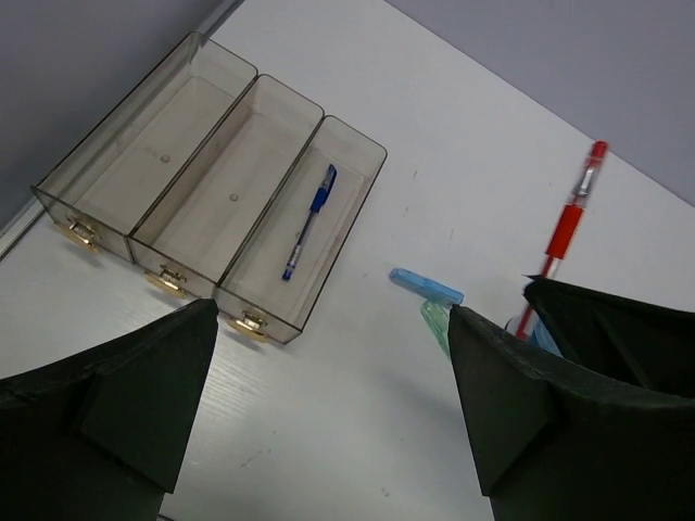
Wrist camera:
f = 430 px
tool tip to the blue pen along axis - 279 millimeters
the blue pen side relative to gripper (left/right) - left
